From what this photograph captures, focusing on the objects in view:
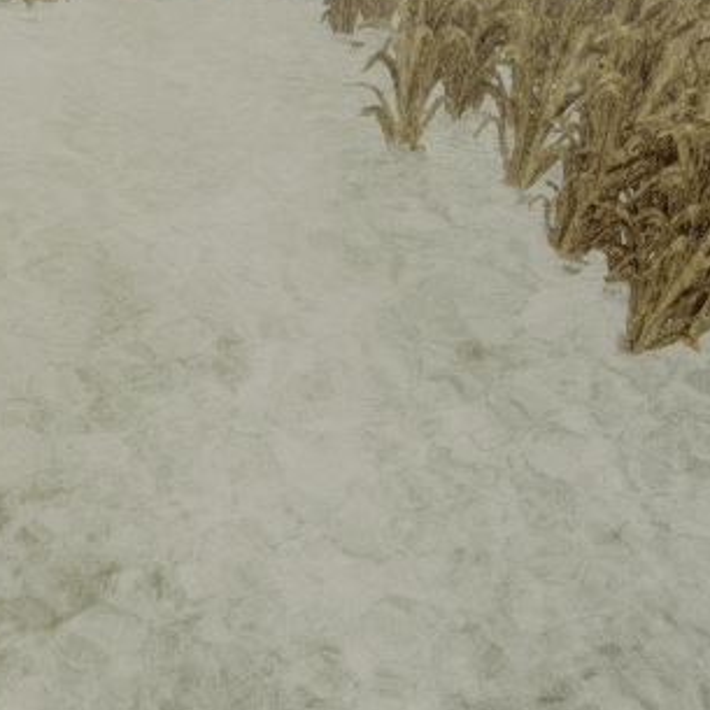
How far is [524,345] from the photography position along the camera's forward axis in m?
5.08

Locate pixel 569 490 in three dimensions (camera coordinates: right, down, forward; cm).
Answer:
(114, 74, 422)

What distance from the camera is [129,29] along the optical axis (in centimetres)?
848

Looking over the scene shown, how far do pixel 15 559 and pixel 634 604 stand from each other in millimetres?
3006

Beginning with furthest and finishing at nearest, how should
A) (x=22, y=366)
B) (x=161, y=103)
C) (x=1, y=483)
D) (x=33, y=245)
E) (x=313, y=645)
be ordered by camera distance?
(x=161, y=103) > (x=33, y=245) > (x=22, y=366) > (x=1, y=483) > (x=313, y=645)

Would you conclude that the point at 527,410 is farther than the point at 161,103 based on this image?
No

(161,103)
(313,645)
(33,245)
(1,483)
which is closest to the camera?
(313,645)

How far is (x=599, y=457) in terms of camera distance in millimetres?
4430

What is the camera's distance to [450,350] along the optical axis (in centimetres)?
497

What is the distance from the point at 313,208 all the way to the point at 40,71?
12.0 ft

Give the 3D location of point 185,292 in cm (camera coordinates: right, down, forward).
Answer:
(-121, -43, 511)

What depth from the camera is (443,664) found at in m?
3.38

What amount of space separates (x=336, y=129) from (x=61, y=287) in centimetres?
328

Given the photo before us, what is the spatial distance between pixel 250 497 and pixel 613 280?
271 cm

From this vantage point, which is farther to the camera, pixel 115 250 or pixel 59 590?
pixel 115 250

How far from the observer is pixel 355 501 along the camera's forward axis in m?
3.97

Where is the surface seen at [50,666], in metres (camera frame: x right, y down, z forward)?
(-1.35, 1.37, 3.10)

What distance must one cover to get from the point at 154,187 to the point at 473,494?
12.1 feet

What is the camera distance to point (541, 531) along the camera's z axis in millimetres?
3995

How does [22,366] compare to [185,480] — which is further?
[22,366]

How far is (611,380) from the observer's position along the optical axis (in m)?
4.94

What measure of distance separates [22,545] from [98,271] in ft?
7.47

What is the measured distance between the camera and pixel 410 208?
6218mm
